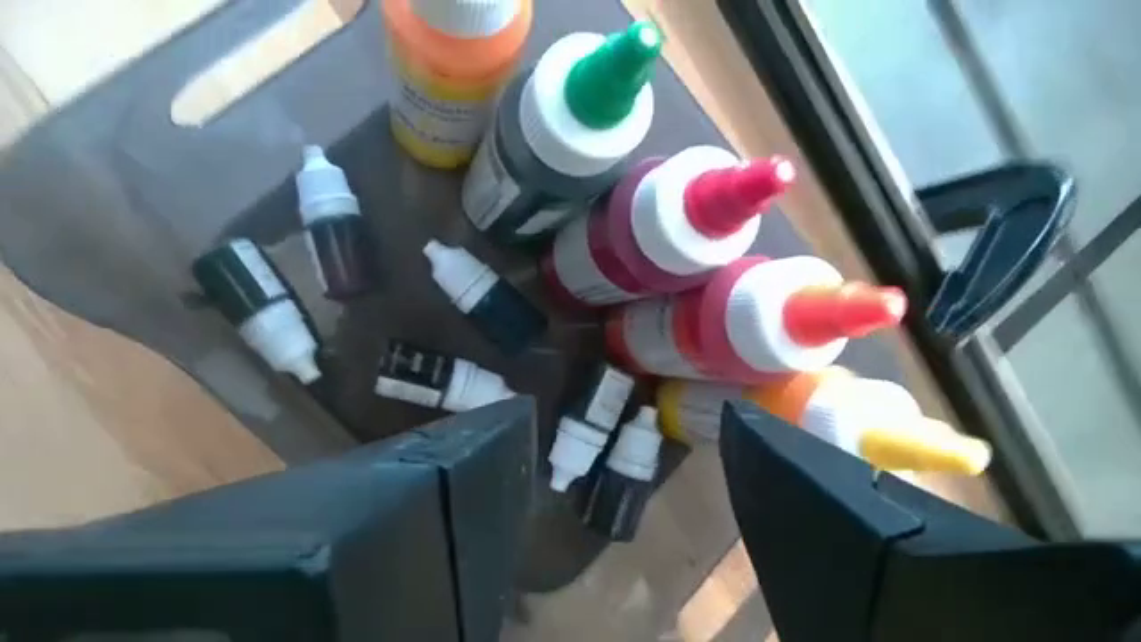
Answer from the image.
**Question:** How long is the tiny dark-labelled bottle located at <334, 223> please? Tell me briefly.
**Answer:** Somewhere around 5 cm.

**Question:** How wide is the tiny dark-labelled bottle located at <334, 223>, so I know how far to open the claw? Tell me briefly.
**Answer:** The tiny dark-labelled bottle located at <334, 223>: about 2 cm.

**Question:** For this image, determine the depth of the tiny dark-labelled bottle located at <334, 223>. Answer in a sentence.
**Answer:** Its depth is about 19 cm.

